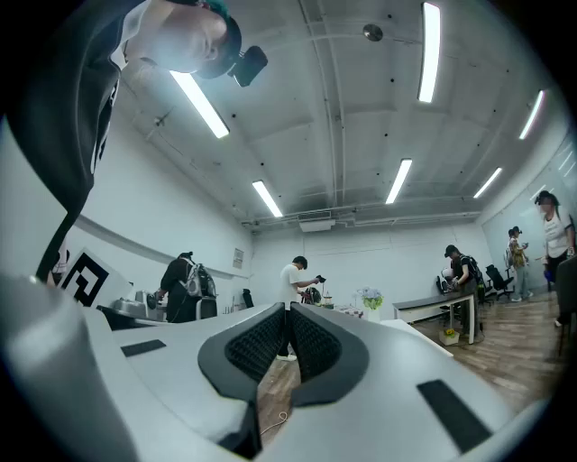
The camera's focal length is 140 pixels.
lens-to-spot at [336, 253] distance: 362 centimetres.
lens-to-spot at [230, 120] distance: 165 centimetres.
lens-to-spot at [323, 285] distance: 336 centimetres.
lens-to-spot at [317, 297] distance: 232 centimetres.
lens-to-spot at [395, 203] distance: 337 centimetres.
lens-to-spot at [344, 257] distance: 351 centimetres.
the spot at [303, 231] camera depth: 392 centimetres.
